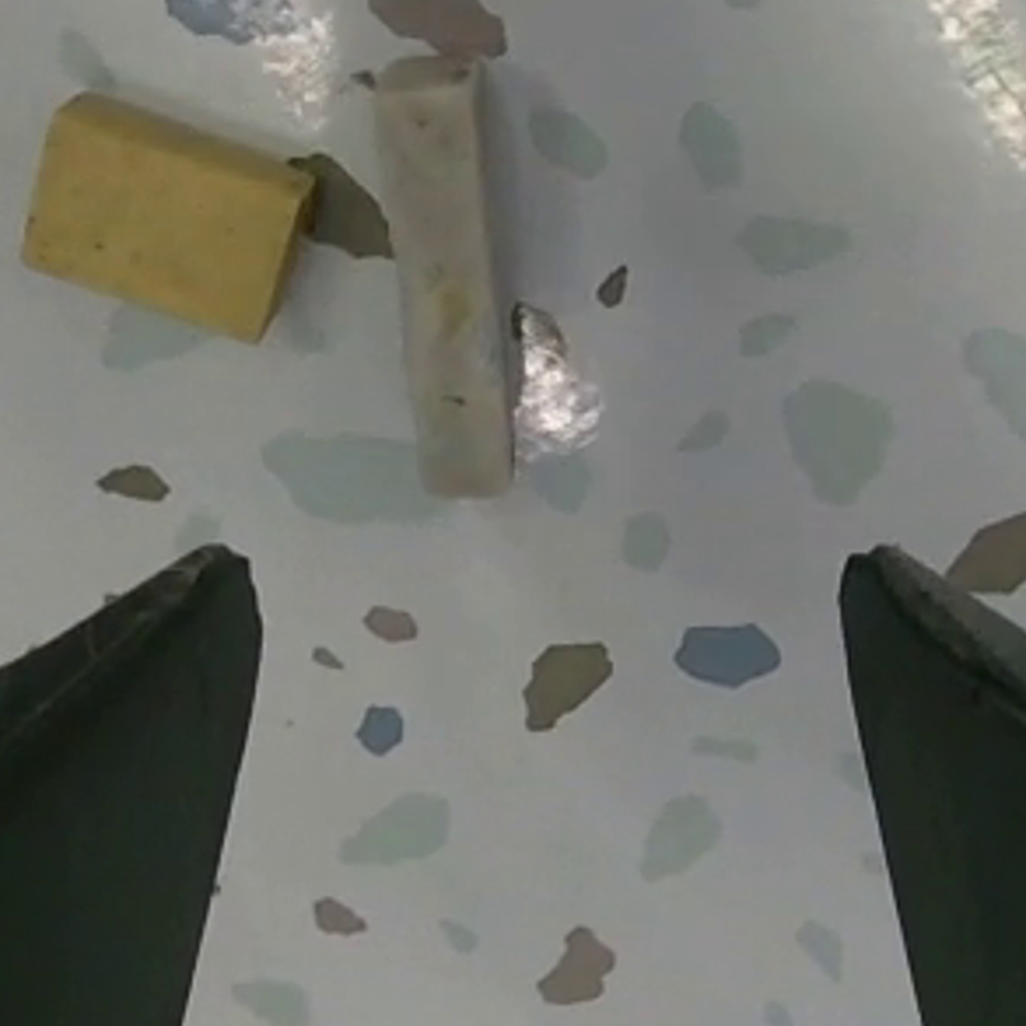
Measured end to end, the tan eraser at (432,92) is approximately 5.6 centimetres.
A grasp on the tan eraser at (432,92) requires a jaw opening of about 1.1 centimetres.
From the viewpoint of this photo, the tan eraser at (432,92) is 15.8 centimetres away.
